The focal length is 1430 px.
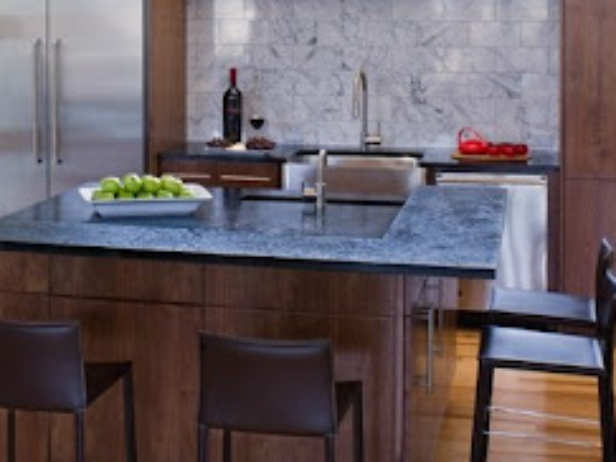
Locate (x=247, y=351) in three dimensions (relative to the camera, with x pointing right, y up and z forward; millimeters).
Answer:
(-149, -292, 3493)

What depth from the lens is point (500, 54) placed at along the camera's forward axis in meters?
7.67

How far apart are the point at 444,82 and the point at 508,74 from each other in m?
0.33

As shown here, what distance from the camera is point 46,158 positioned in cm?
738

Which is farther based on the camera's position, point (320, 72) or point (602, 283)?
point (320, 72)

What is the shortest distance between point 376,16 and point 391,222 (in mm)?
3240

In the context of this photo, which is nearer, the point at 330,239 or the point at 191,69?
the point at 330,239

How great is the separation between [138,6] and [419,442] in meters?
3.53

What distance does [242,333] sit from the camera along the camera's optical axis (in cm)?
406

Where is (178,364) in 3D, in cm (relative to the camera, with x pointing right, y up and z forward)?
(-37, -38, 413)

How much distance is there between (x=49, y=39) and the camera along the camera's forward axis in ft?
24.0

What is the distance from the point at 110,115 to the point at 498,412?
264 cm

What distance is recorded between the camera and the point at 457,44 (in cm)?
770

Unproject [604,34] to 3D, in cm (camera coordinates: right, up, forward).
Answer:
(143, 95, 700)

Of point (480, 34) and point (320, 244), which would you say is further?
point (480, 34)

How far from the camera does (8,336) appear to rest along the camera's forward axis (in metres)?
3.66

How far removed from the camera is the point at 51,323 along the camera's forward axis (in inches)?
152

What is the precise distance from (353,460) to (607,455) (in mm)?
706

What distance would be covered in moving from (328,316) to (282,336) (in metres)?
0.14

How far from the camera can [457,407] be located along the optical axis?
6098 millimetres

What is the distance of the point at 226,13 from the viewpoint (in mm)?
7891
